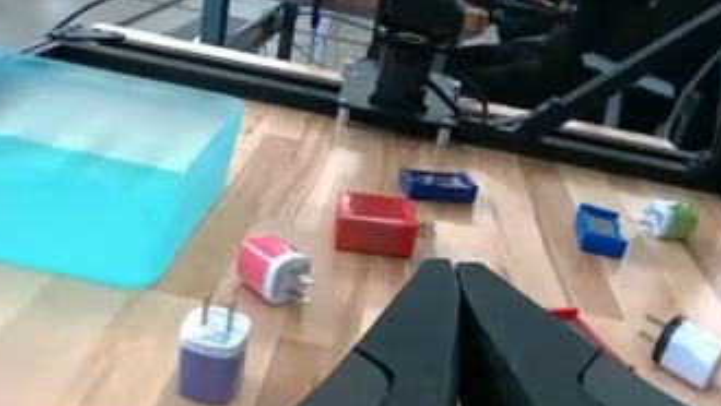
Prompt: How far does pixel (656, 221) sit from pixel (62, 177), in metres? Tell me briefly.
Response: Around 0.482 meters.

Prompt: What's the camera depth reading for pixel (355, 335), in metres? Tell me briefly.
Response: 0.419 meters.

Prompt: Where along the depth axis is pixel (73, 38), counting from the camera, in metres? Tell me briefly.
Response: Depth: 0.804 meters.

